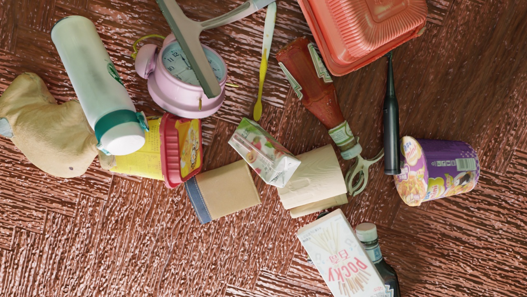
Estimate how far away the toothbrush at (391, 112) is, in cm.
61.1
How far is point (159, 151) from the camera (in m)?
0.542
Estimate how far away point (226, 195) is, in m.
0.637
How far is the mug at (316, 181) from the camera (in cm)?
63.1
